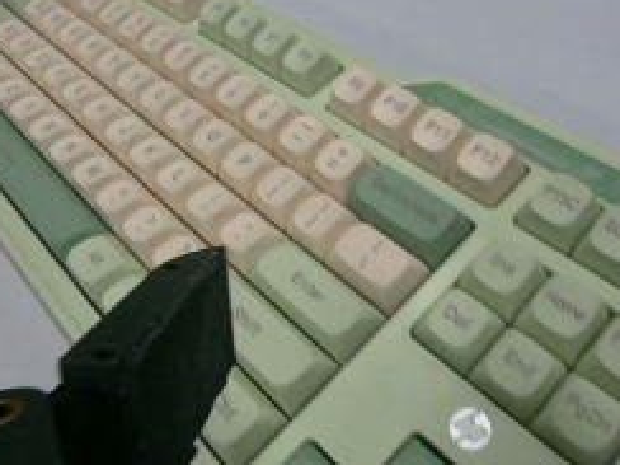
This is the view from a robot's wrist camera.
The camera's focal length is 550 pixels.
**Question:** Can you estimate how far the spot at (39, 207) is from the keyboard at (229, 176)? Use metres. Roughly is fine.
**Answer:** 0.07 m.

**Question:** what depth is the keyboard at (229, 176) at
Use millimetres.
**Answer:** 193 mm.

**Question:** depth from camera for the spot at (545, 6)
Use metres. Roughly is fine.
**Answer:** 0.26 m.

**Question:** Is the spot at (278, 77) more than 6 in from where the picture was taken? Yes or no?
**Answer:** Yes.

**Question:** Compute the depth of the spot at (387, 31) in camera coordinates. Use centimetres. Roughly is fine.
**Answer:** 28 cm.

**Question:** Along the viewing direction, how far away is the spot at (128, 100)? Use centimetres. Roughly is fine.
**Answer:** 24 cm.

